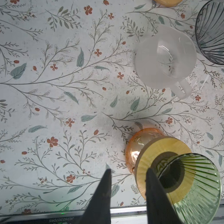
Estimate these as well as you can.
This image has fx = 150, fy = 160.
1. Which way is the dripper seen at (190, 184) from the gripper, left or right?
Should be right.
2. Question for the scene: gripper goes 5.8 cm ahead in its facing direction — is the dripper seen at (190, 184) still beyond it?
Yes
